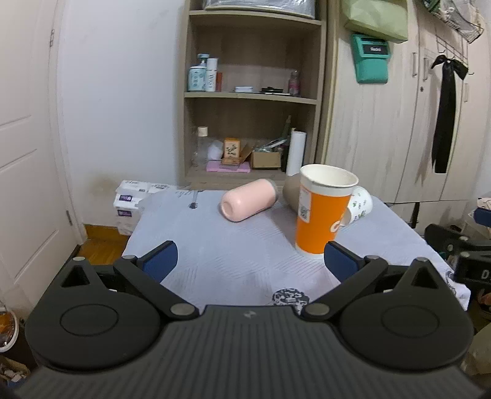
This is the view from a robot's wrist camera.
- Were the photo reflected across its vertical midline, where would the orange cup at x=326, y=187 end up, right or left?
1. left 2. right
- 1
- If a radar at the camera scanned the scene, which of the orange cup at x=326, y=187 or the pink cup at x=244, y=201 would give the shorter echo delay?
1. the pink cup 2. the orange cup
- 2
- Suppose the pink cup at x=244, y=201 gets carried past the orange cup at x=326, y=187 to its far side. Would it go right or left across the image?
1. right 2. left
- 1
